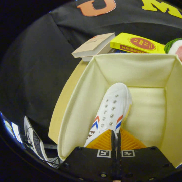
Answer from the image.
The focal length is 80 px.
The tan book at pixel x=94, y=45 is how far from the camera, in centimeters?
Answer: 33.7 cm
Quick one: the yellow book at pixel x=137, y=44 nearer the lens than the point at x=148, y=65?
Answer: No
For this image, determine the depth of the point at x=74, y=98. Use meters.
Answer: 0.148 m
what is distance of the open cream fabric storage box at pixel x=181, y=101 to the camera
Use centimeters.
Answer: 7.0 cm
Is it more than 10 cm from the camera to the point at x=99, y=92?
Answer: Yes
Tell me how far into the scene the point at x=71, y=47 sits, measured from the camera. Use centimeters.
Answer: 72.2 cm
